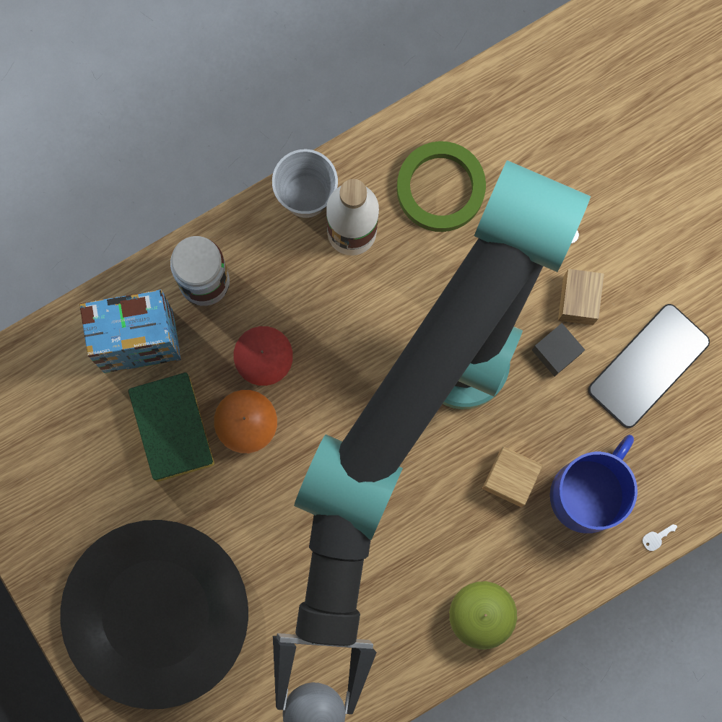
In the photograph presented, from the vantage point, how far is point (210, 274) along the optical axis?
2.341 meters

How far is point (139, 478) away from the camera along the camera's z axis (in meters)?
2.461

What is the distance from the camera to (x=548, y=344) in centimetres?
244.3

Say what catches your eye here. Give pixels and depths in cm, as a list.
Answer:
- block [558, 349]: 244.3 cm
- box [130, 331]: 231.5 cm

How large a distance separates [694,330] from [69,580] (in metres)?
0.801

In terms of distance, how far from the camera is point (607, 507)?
8.067ft

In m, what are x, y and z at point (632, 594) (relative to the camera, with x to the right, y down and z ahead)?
(0.444, 0.381, 3.370)

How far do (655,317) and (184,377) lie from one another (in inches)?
22.38

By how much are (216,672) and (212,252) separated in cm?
49.4

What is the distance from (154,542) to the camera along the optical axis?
244.0cm

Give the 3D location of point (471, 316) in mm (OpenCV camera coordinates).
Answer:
(109, -44, 2030)

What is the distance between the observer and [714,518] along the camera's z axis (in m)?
2.463

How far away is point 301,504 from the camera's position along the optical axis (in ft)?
7.021

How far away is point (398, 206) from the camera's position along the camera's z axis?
8.218ft

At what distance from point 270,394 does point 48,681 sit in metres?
0.758

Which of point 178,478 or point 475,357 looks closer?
point 475,357

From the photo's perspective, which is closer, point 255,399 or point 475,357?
point 475,357

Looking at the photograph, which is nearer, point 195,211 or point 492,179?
point 492,179
